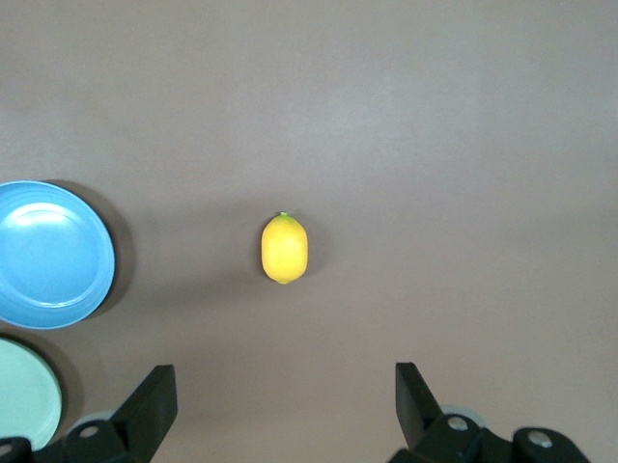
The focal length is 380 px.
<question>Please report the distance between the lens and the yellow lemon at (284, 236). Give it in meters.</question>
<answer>0.462 meters</answer>
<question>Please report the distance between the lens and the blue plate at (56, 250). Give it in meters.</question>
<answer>0.499 meters</answer>
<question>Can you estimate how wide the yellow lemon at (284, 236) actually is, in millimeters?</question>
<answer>57 millimeters</answer>
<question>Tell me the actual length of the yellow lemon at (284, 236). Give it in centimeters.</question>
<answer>9.2 centimeters</answer>
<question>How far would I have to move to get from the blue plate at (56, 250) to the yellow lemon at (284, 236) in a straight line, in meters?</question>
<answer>0.313 meters</answer>
